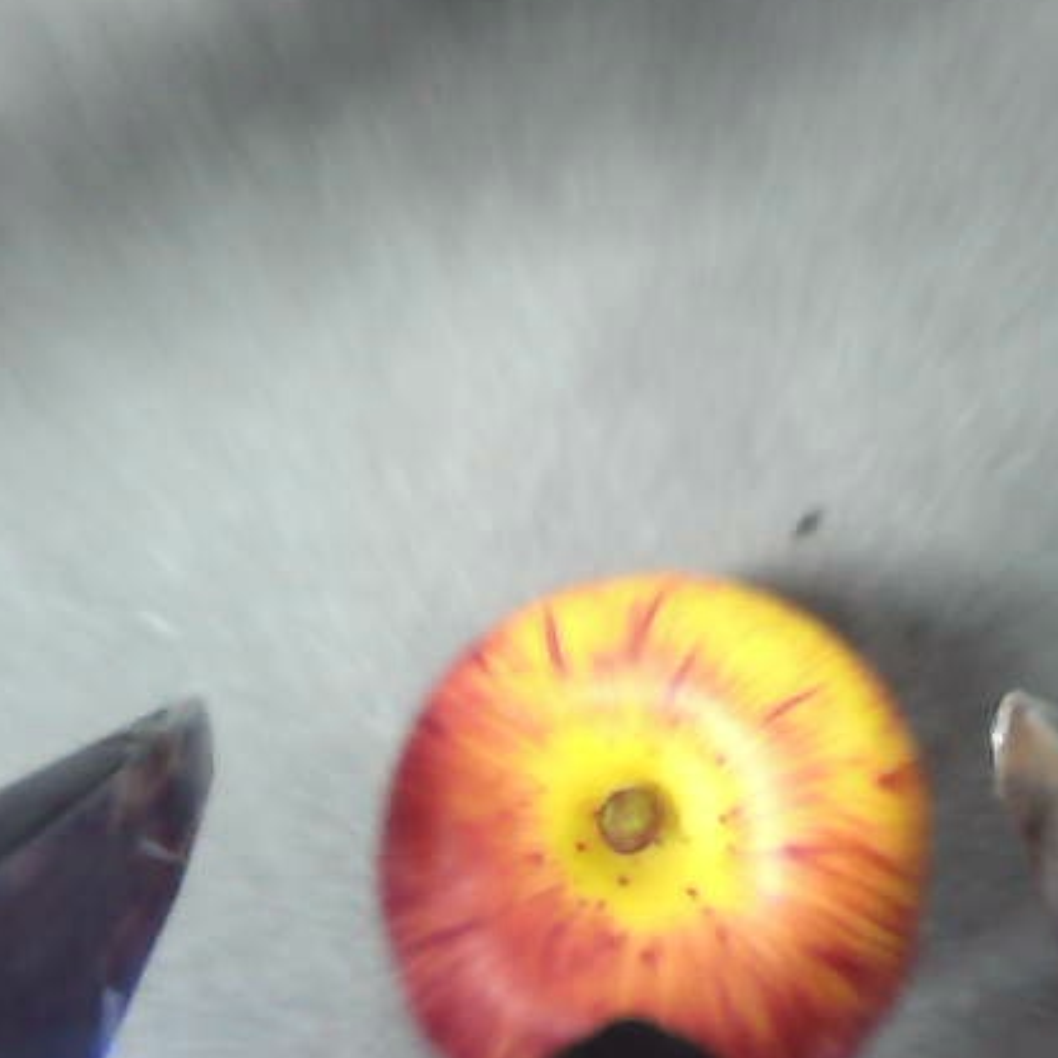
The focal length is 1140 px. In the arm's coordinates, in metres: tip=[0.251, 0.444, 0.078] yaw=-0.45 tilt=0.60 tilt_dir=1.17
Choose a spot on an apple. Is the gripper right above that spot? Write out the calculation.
Apple: at (658, 815)
Spot straight below the gripper: (612, 727)
Gap right in the picture ≈ 0.005 m
Gap up in the picture ≈ -0.010 m
Picture right, in the arm's axes = (cos(yaw), sin(yaw)) = (cos(-0.45), sin(-0.45)) = (0.900, -0.435)
Picture up, in the arm's axes = (-sin(yaw), cos(yaw)) = (0.435, 0.900)
Move = gap right * picture right + gap up * picture up = 0.005 * (0.900, -0.435) + (-0.010) * (0.435, 0.900) = (0.000, -0.011) m
Target = tip + move = (0.251, 0.444) + (0.000, -0.011) = (0.251, 0.433) m
Distance to move = sqrt(0.000^2 + (-0.011)^2) = 0.011 m
Lined up (within 0.02 m)? 0.011 < 0.02, so yes
